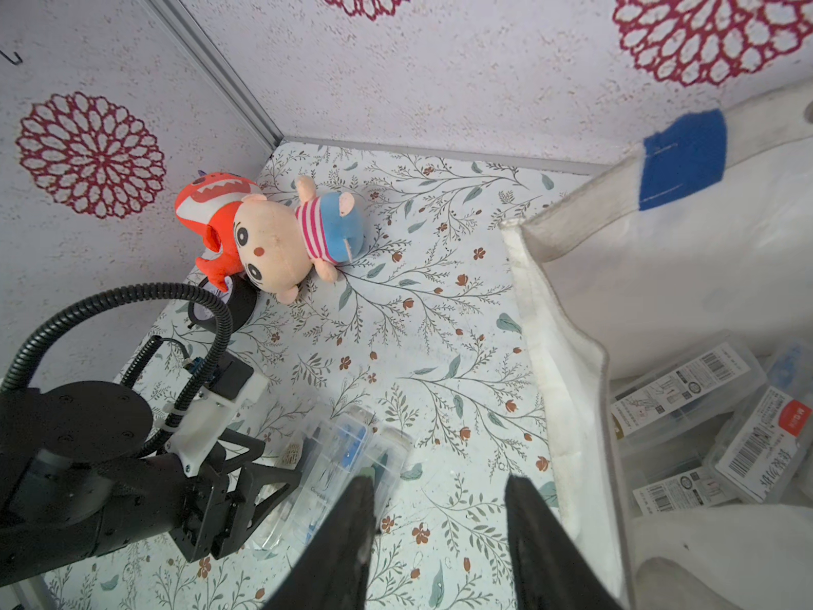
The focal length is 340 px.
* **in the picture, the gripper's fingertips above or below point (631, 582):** Above.
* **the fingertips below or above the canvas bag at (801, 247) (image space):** Below.
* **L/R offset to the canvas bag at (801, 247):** Right: 22.9 centimeters.
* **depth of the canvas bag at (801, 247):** 21.9 centimeters.
